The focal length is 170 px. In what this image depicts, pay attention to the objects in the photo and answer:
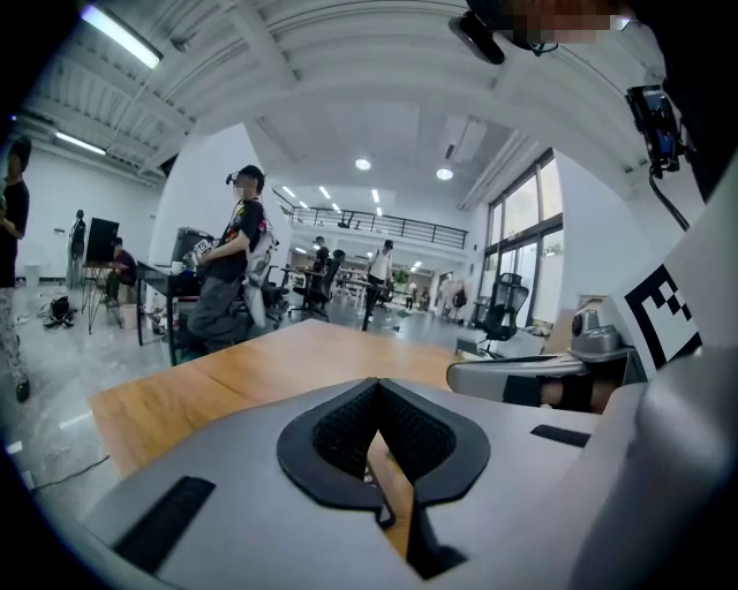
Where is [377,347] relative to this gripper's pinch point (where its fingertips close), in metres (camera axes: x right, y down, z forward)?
(0.010, 0.195, 0.672)

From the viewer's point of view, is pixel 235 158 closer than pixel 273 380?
No

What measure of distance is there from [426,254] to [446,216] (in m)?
1.71

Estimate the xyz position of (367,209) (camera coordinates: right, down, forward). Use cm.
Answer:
(-26.4, -344.4, 671.5)

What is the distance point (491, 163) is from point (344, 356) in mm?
5859

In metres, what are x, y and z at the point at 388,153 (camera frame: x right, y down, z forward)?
(0.446, -4.394, 4.627)

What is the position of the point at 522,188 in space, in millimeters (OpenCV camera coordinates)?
(3942, -2786, 3363)

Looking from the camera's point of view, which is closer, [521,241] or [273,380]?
[273,380]

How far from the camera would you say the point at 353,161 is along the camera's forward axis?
512.8cm

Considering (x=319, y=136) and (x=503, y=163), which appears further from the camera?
(x=319, y=136)

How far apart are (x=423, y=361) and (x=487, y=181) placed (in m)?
5.98

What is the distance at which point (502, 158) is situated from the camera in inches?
125.76

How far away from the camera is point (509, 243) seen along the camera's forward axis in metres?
3.89

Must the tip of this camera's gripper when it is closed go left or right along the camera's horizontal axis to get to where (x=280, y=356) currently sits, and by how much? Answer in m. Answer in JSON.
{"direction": "left", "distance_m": 0.301}

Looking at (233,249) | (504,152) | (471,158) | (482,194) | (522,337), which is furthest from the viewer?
(482,194)

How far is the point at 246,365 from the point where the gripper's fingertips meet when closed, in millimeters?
470

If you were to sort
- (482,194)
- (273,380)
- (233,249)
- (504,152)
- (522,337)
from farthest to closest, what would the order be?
(482,194) > (504,152) > (522,337) > (233,249) > (273,380)

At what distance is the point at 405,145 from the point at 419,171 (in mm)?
1059

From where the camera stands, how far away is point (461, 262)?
6.11m

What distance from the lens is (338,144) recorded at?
4434 mm

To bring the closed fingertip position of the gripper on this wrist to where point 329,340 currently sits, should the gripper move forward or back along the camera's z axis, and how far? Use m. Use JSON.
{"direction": "forward", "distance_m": 0.634}

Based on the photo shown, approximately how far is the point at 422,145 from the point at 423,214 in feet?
8.21

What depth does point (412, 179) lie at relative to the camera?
545.8 centimetres

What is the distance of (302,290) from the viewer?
2523 mm

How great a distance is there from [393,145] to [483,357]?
5.92 meters

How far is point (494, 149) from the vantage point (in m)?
3.32

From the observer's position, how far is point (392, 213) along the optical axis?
6.36m
